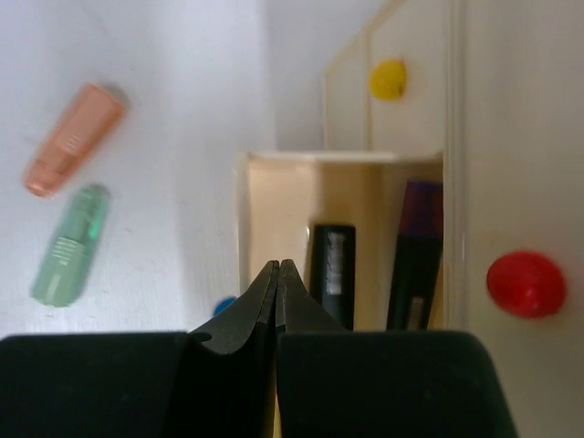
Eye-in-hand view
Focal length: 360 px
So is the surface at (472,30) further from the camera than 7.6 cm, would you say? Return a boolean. true
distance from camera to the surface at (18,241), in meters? 0.247 m
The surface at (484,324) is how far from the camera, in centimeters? 12.2 cm
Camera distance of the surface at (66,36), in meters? 0.240 m
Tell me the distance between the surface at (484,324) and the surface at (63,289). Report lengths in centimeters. 26.6 cm
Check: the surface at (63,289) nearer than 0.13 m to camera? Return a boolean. false
